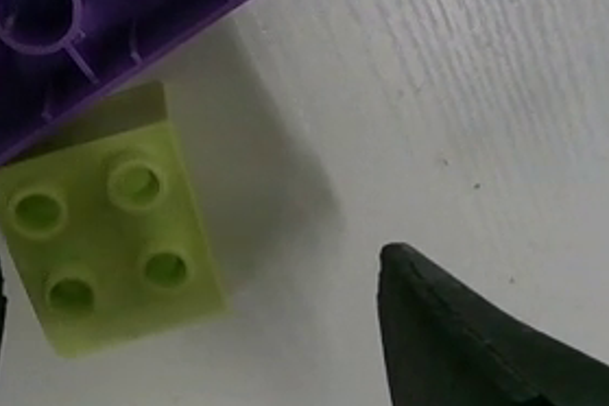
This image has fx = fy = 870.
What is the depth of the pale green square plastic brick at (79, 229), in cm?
14.4
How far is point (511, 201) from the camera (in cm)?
17.1
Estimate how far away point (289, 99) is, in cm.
15.6
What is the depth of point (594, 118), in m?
0.17
